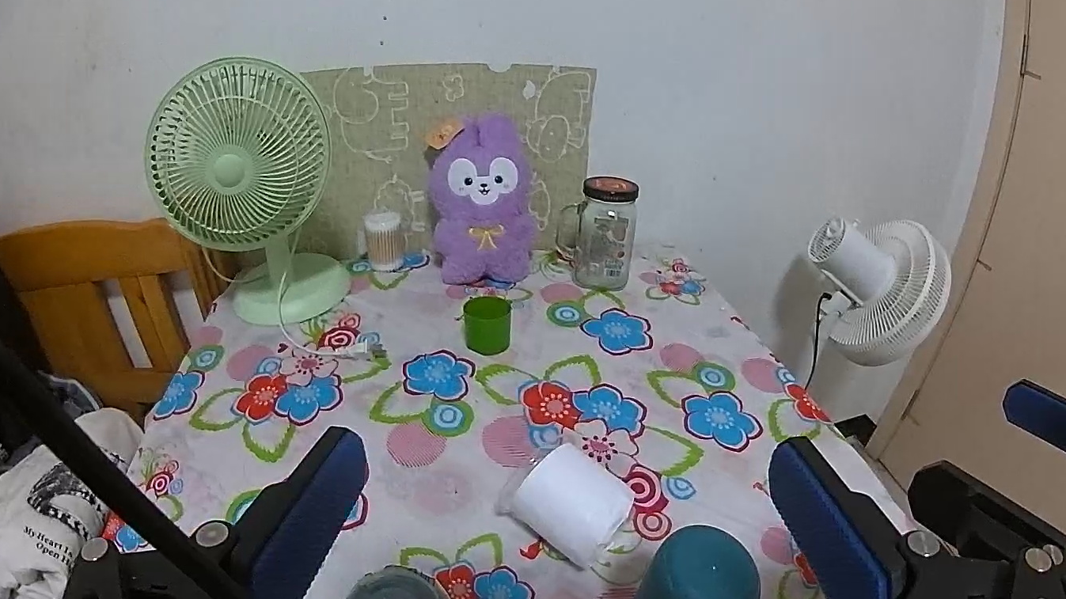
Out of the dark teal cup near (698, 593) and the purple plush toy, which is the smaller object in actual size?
The dark teal cup.
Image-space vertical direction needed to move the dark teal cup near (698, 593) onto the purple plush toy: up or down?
Up.
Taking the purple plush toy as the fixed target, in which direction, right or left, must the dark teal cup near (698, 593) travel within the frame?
Left.
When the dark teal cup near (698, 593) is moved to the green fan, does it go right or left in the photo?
Left.
